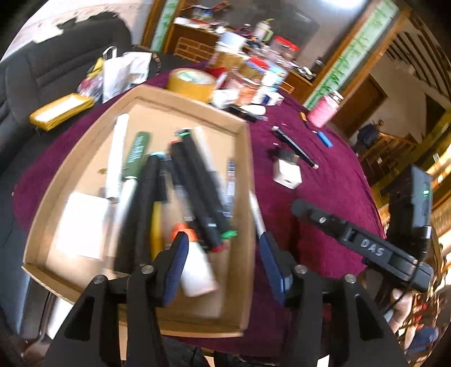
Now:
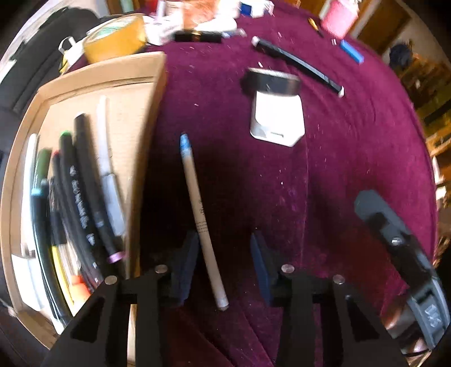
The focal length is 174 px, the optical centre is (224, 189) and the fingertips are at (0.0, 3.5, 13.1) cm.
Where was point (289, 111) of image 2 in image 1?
[294, 171]
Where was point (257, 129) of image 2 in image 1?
[279, 177]
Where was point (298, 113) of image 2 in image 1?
[297, 173]
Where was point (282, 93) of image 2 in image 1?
[291, 162]
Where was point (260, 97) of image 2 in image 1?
[280, 161]
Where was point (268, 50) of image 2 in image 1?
[279, 136]
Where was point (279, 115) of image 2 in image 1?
[290, 172]
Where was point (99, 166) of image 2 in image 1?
[207, 166]
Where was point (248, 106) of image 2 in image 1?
[271, 165]
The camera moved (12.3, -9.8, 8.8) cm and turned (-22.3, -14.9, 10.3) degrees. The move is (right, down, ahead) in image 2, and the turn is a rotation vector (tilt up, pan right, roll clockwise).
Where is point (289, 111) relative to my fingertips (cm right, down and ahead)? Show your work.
Same point in image 1: (294, 171)
Lens distortion: large, but it has little effect on this depth
With the camera's turn undone = (294, 171) rotated by (22.3, 14.9, -10.3) degrees = (359, 63)
Shift in x = 359 - 289 = 70 px
Pixels from centre = 359 - 224 = 135 px
Depth = (focal length * move right - pixels from centre * move ahead) / shift = (174 * 12.3 - 135 * 8.8) / 70 = (2140.2 - 1188) / 70 = 952.2 / 70 = 13.6 cm
Right of the camera ~ 5.8 cm
Down from the camera ~ -7.0 cm
From the fingertips = (right, down, depth) - fingertips = (5.8, -7.0, 13.6) - (0.0, 3.5, 13.1) = (5.8, -10.5, 0.5) cm
Between the fingers? no
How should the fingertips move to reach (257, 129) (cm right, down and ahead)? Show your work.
Same point in image 1: (279, 177)
Lens distortion: small
With the camera's turn undone = (279, 177) rotated by (22.3, 14.9, -10.3) degrees = (336, 78)
Shift in x = 336 - 257 = 79 px
Pixels from centre = 336 - 224 = 112 px
Depth = (focal length * move right - pixels from centre * move ahead) / shift = (174 * 12.3 - 112 * 8.8) / 79 = (2140.2 - 985.6) / 79 = 1154.6 / 79 = 14.6 cm
Right of the camera ~ 2.9 cm
Down from the camera ~ -5.4 cm
From the fingertips = (right, down, depth) - fingertips = (2.9, -5.4, 14.6) - (0.0, 3.5, 13.1) = (2.9, -8.9, 1.5) cm
Between the fingers? no
